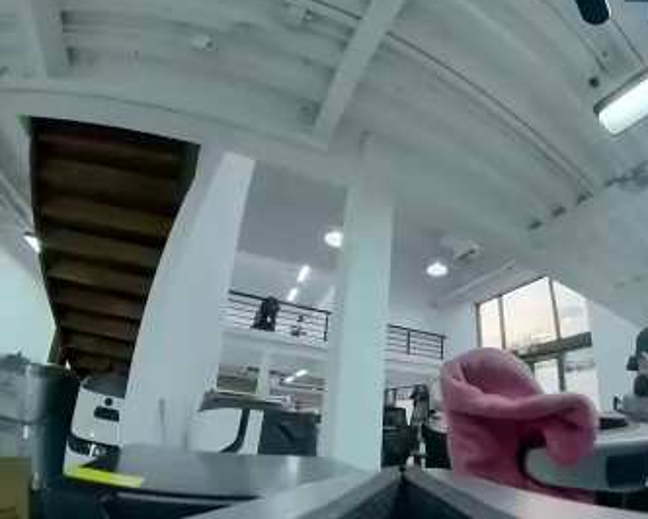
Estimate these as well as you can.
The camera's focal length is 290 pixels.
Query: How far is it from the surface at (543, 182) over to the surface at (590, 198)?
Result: approx. 0.44 m
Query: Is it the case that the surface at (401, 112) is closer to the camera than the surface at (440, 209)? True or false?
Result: true
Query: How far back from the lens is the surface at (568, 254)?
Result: approx. 2.34 m
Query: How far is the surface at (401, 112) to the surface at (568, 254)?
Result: approx. 2.20 m
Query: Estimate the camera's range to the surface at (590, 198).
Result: approx. 1.76 m
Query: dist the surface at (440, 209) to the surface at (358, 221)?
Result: approx. 0.76 m
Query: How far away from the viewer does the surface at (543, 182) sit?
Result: approx. 1.85 m
